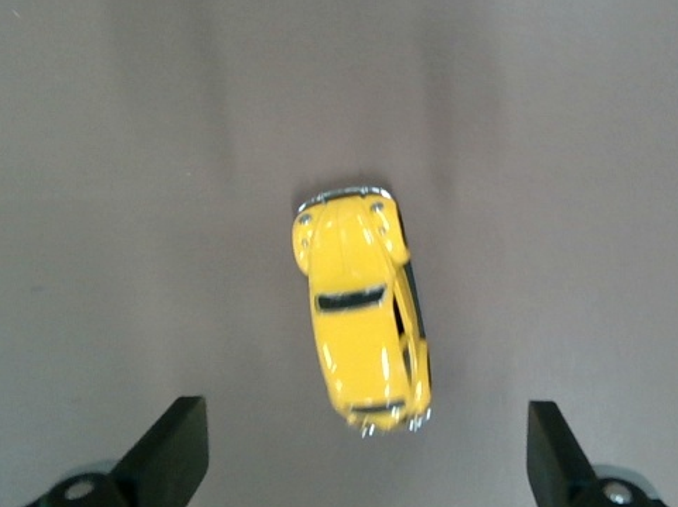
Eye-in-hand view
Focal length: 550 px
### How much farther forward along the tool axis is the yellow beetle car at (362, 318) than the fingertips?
~4.9 cm

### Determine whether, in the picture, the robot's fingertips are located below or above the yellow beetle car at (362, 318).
below

